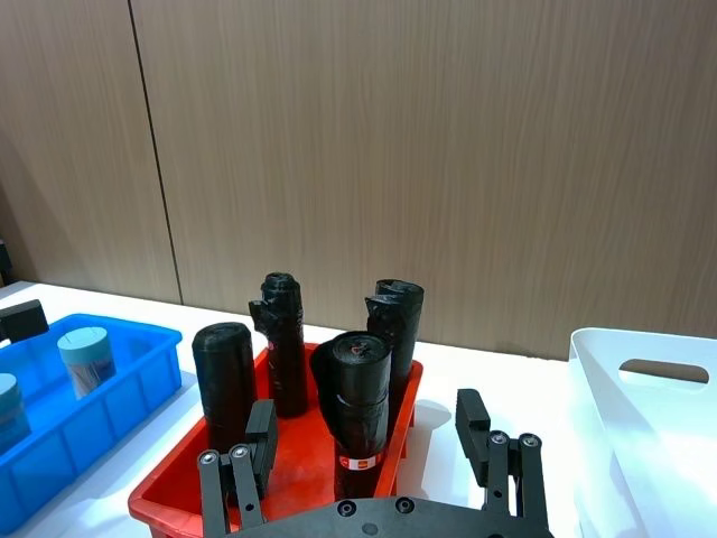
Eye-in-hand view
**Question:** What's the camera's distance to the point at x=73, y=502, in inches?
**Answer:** About 15.4 inches from the camera.

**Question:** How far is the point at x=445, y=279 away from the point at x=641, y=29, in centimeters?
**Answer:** Estimated: 34.7 centimeters.

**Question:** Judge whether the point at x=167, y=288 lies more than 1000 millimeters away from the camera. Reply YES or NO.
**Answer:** NO

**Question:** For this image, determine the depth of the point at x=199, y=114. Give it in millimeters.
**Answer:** I'd estimate 630 millimeters.

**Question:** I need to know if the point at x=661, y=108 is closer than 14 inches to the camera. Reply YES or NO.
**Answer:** NO

